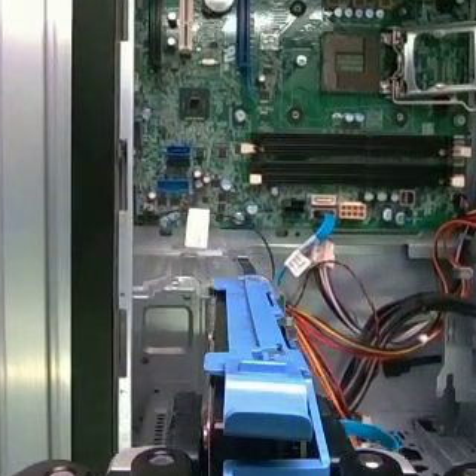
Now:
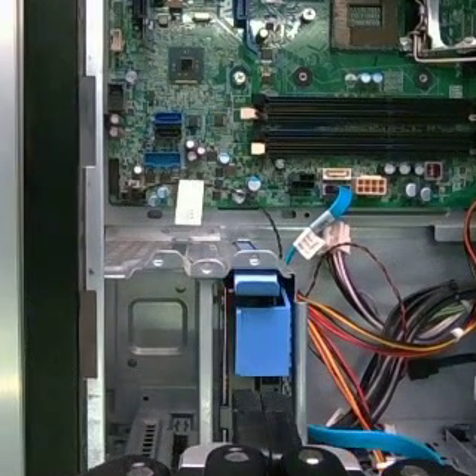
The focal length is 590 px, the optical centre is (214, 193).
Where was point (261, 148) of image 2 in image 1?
[258, 178]
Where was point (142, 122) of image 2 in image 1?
[155, 153]
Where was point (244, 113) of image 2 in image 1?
[244, 148]
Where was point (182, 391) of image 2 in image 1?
[187, 386]
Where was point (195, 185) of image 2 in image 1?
[202, 212]
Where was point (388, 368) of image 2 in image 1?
[364, 368]
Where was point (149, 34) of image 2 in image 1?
[162, 77]
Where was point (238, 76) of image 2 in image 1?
[239, 114]
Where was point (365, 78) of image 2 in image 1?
[348, 117]
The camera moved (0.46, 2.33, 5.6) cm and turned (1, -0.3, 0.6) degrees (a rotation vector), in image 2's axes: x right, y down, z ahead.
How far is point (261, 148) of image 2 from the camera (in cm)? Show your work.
Match in image 1: (258, 178)
Lens distortion: small
With the camera's turn undone = (258, 178) rotated by (-1, 0.3, -0.6) degrees = (261, 188)
Shift in y = 188 − 148 = 40 px
Pixels from centre = 188 − 193 = -5 px
Depth = (focal length × move down − pixels from centre × move ahead) / shift = (590 × 2.33 − (-5) × 5.6) / 40 = (1374.7 − (-28)) / 40 = 1402.7 / 40 = 35.1 cm
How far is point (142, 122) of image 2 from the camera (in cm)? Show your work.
Match in image 1: (155, 153)
Lens distortion: small
With the camera's turn undone = (155, 153) rotated by (-1, 0.3, -0.6) degrees = (158, 164)
Shift in y = 164 − 122 = 42 px
Pixels from centre = 164 − 193 = -29 px
Depth = (focal length × move down − pixels from centre × move ahead) / shift = (590 × 2.33 − (-29) × 5.6) / 42 = (1374.7 − (-162.4)) / 42 = 1537.1 / 42 = 36.6 cm
